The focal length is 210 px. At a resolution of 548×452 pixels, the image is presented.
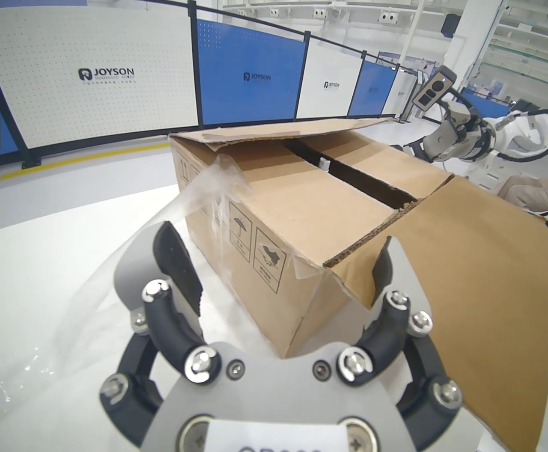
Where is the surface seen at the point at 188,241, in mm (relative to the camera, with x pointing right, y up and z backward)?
(-151, -25, -334)

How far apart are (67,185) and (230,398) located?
2.02 m

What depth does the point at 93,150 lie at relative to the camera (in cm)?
174.8

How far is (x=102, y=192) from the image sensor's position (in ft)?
4.51

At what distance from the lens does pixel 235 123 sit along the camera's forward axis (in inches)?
100.36

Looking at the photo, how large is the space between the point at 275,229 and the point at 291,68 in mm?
3188

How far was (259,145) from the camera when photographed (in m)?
0.25

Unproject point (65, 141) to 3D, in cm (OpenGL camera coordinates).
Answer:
(-179.0, 70.8, -157.5)

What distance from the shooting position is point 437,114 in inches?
220.37

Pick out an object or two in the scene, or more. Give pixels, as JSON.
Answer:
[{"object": "white cap", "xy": [325, 163]}]

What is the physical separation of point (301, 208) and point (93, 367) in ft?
0.84

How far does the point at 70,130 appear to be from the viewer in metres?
1.56

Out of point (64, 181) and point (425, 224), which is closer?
point (425, 224)

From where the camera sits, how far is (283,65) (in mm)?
2493

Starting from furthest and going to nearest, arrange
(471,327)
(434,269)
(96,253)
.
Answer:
(96,253), (434,269), (471,327)

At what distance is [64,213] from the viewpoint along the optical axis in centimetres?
32.6

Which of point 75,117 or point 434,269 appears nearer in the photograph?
point 434,269

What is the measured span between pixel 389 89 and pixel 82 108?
5.39 meters
